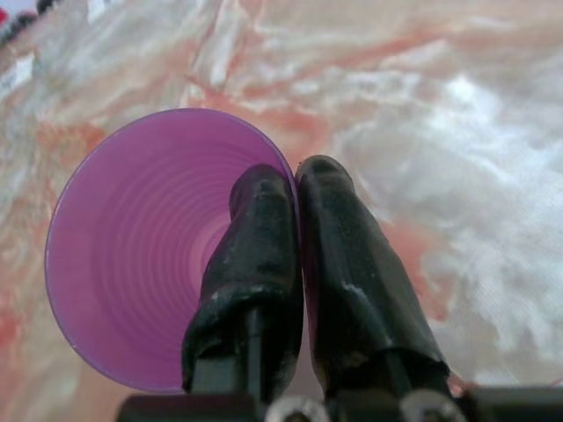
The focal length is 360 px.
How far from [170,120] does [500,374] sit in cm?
13.5

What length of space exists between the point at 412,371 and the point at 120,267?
0.099 m

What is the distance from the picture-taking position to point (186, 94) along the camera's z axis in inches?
12.01

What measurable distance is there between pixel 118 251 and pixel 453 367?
12.3 cm

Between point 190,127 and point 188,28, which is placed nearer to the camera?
point 190,127

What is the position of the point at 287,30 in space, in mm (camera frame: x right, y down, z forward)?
(6, -138, 285)

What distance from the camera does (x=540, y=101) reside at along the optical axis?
159mm

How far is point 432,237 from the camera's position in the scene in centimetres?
15.1

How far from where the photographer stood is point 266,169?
0.093 meters

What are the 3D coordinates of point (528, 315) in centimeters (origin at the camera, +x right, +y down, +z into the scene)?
(8.5, 3.8, 12.2)

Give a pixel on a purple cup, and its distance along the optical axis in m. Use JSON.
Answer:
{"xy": [142, 255], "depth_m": 0.131}

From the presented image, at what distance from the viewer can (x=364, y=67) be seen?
8.78 inches

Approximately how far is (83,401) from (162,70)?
0.940 ft

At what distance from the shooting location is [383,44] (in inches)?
8.92

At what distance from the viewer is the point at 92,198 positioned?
0.371 feet

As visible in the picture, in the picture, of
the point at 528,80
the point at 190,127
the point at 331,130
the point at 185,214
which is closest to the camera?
the point at 190,127

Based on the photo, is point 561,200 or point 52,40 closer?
point 561,200

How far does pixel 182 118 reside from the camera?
4.44 inches
